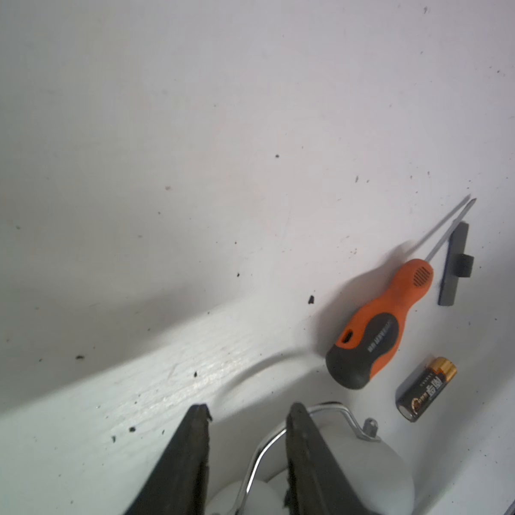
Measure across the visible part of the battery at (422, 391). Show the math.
Real size ≈ 5.0 cm
Edges: (403, 414), (450, 361)
Size in the image = √((450 − 403)² + (414 − 361)²) = 71 px
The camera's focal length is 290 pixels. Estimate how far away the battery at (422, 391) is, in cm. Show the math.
Depth = focal length × real size / size in the image = 290 × 5.0 / 71 = 20.4 cm
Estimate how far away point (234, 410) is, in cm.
13.7
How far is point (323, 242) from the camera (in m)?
0.145
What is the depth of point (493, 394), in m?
0.271
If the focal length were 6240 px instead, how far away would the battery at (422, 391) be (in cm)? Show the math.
Depth = focal length × real size / size in the image = 6240 × 5.0 / 71 = 439.4 cm
